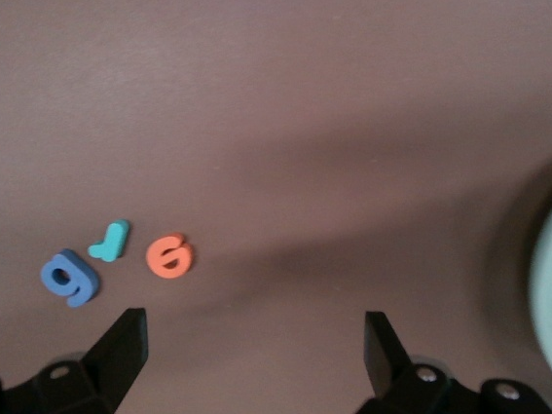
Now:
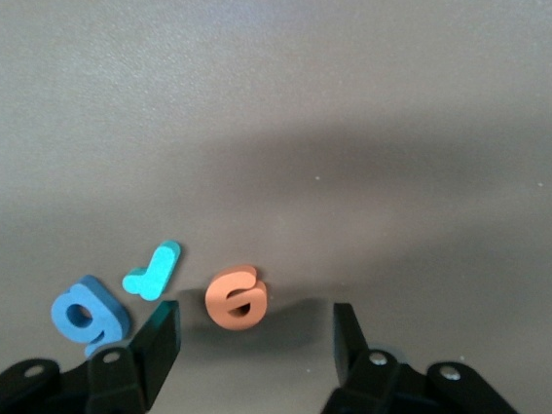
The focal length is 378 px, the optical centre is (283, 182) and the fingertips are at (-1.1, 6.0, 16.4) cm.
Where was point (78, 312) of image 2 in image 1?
[59, 274]
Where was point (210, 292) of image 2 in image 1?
[149, 252]
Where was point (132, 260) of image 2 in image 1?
[95, 235]
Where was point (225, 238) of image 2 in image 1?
[158, 214]
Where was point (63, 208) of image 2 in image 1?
[43, 202]
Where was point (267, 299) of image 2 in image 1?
[192, 256]
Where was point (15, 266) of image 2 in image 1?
[12, 245]
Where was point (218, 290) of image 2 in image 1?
[155, 250]
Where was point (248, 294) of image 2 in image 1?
[176, 252]
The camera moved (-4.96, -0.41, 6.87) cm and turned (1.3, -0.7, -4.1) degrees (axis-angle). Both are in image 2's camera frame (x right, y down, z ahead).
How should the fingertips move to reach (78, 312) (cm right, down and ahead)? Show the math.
In image 1: (59, 274)
Lens distortion: small
Without the rotation = (59, 274) rotated by (-1.3, 0.7, 4.1) degrees = (58, 266)
Shift in y = 266 − 312 = -46 px
Pixels from centre = 266 − 182 = 84 px
Depth = (focal length × move down − pixels from centre × move ahead) ÷ shift = (378 × (-0.41) − 84 × 6.87) ÷ (-46) = (-154.98 − 577.08) ÷ (-46) = -732.06 ÷ (-46) = 15.9 cm
Right of the camera = (x − centre x) × depth ÷ focal length = (78 − 283) × 15.9 ÷ 378 = -8.6 cm
Down from the camera = (y − centre y) × depth ÷ focal length = (312 − 182) × 15.9 ÷ 378 = 5.5 cm
From the fingertips = (right, down, depth) − fingertips = (-8.6, 5.5, 15.9) − (-1.1, 6.0, 16.4) = (-7.5, -0.5, -0.5) cm
Would the fingertips close on that exact spot? no
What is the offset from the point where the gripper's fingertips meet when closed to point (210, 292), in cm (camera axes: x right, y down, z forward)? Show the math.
In image 1: (149, 252)
Lens distortion: small
Without the rotation = (149, 252) rotated by (-1.3, 0.7, 4.1) degrees = (149, 251)
Shift in x = 149 − 210 = -61 px
Pixels from centre = 149 − 283 = -134 px
Depth = (focal length × move right − pixels from centre × move ahead) ÷ shift = (378 × (-4.96) − (-134) × 6.87) ÷ (-61) = (-1874.88 − (-920.58)) ÷ (-61) = -954.3 ÷ (-61) = 15.6 cm
Right of the camera = (x − centre x) × depth ÷ focal length = (210 − 283) × 15.6 ÷ 378 = -3.0 cm
Down from the camera = (y − centre y) × depth ÷ focal length = (292 − 182) × 15.6 ÷ 378 = 4.5 cm
From the fingertips = (right, down, depth) − fingertips = (-3.0, 4.5, 15.6) − (-1.1, 6.0, 16.4) = (-1.9, -1.5, -0.8) cm
Would the fingertips close on that exact spot? maybe
